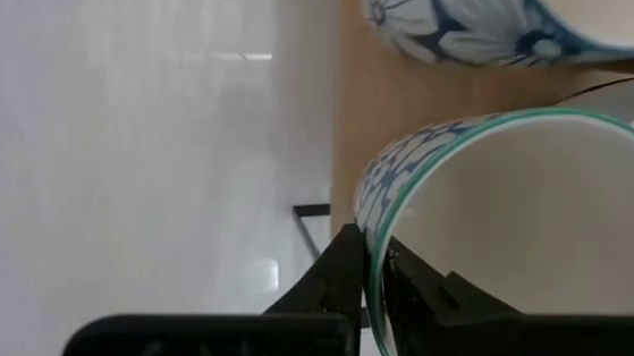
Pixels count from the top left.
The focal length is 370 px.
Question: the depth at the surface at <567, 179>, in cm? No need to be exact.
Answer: About 12cm

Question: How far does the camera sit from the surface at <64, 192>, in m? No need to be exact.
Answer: About 0.29m

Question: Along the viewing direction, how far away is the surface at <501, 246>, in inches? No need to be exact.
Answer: About 5in

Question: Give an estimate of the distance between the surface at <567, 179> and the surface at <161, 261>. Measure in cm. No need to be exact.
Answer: About 30cm

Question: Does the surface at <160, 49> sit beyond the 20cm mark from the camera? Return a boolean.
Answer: True

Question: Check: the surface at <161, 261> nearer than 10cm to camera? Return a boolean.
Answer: False

